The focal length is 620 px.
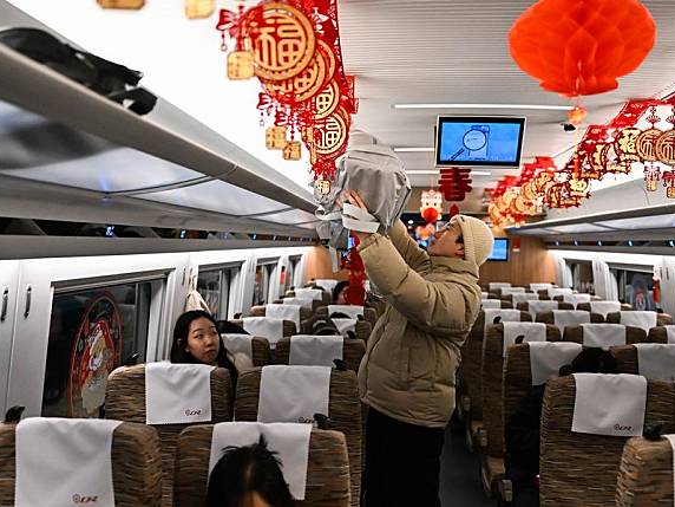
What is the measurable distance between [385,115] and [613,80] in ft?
18.0

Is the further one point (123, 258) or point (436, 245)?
point (123, 258)

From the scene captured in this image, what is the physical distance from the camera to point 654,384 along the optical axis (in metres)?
3.27

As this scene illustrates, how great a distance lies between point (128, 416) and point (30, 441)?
1.41 m

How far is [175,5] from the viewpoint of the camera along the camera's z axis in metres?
3.71

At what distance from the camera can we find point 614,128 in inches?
300

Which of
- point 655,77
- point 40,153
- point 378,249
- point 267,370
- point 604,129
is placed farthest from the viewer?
point 604,129

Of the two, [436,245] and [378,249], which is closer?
[378,249]

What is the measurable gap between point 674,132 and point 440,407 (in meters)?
3.69

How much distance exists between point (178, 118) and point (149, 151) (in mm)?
1709

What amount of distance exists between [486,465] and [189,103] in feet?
13.0

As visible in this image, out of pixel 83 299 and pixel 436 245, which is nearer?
pixel 436 245

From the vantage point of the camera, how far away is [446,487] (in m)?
5.44

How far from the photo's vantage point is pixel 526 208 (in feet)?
36.9

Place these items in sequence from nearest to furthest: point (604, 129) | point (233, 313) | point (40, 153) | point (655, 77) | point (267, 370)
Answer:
point (40, 153)
point (267, 370)
point (655, 77)
point (604, 129)
point (233, 313)

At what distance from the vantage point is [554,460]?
3364 millimetres

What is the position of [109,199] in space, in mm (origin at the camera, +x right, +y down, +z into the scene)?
(-1217, -289, 3321)

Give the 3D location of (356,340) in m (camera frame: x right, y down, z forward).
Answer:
(0.14, 0.63, 4.50)

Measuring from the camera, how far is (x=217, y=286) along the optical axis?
9209 mm

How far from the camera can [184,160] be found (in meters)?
2.55

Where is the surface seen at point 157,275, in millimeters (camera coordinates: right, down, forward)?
(-1741, 217, 6029)

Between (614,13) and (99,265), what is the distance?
12.4ft

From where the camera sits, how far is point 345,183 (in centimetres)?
268
